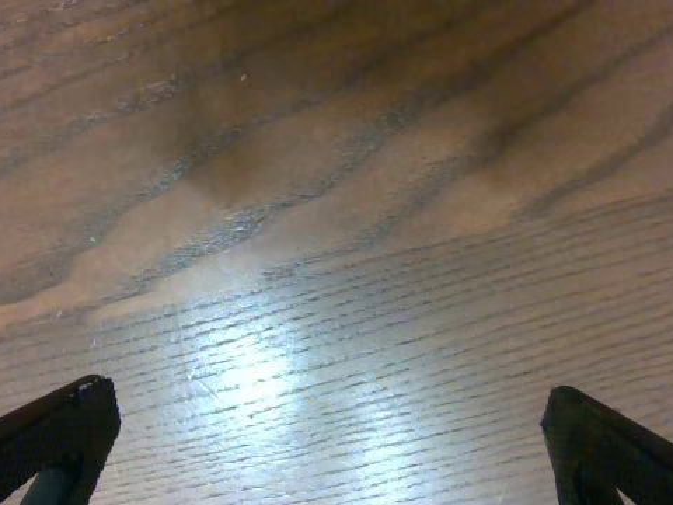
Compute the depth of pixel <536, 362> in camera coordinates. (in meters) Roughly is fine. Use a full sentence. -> Pixel <536, 362> lies at roughly 0.15 meters from the camera.
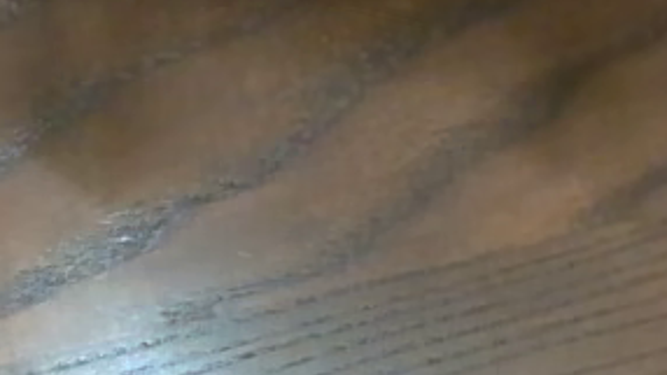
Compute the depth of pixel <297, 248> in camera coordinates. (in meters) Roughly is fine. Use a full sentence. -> Pixel <297, 248> lies at roughly 0.14 meters from the camera.
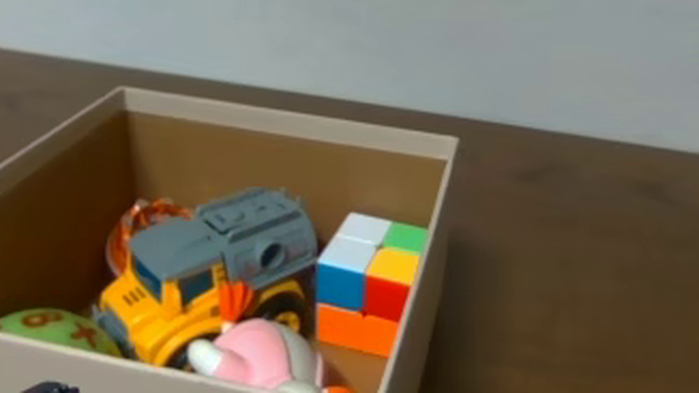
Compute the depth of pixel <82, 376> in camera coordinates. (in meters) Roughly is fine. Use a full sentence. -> Pixel <82, 376> lies at roughly 0.21 meters from the camera.
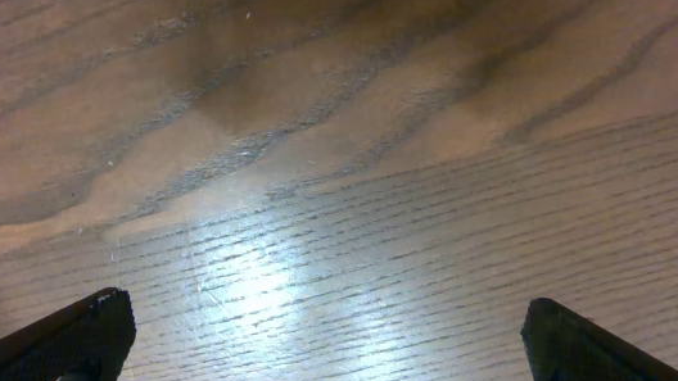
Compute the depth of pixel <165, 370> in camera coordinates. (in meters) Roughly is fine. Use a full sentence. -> Pixel <165, 370> lies at roughly 0.17 meters from the camera.
